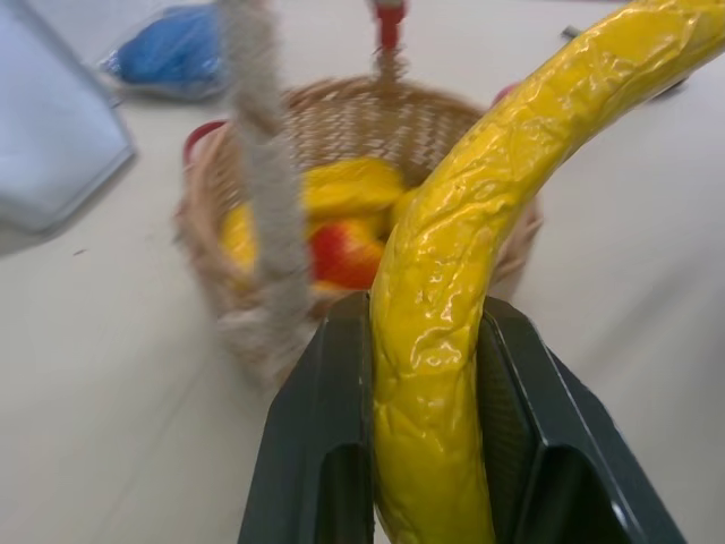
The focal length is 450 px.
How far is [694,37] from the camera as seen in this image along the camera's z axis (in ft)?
0.271

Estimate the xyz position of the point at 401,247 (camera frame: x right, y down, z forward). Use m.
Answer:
(0.007, -0.004, 0.075)

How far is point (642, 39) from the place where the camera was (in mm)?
82

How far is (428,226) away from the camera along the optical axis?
0.075 meters

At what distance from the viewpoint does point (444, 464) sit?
64 millimetres

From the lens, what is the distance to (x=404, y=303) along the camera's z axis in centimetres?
7.1

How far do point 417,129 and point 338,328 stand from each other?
0.272 m

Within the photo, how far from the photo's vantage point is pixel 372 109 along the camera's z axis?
318mm

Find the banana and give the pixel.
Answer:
(453, 341)

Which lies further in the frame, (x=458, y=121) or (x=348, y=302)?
(x=458, y=121)

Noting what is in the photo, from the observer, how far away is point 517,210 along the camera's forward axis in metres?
0.079

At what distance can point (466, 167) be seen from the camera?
3.09 inches

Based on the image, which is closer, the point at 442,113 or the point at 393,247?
the point at 393,247

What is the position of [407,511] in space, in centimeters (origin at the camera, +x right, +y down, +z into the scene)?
(0.6, 3.5, 6.4)

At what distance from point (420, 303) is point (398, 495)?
0.029 meters

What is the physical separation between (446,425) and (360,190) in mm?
254

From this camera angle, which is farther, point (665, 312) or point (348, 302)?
point (665, 312)
